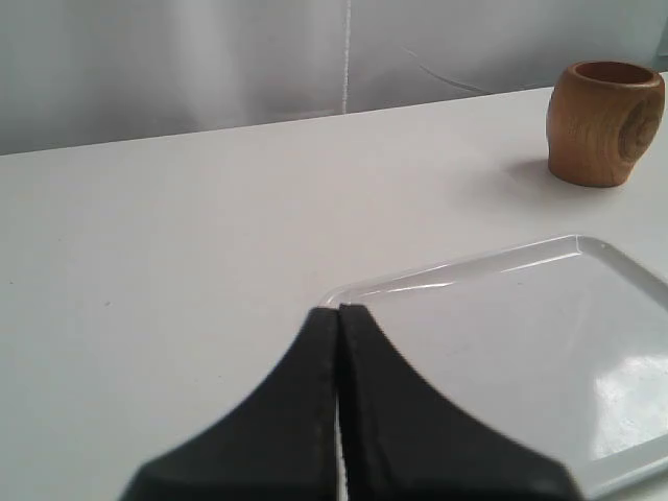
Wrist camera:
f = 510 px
**Question:** Please tell me the depth of the mortar as seen from the camera. Report lengths in cm. Use a full sentence. (Use "skip" if it's out of view.)
**Answer:** The z-distance from the camera to the mortar is 44.3cm.

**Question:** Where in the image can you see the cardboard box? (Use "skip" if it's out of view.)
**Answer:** skip

**Question:** Locate the tray with one point. (Use "skip" if it's out of view.)
**Answer:** (543, 346)

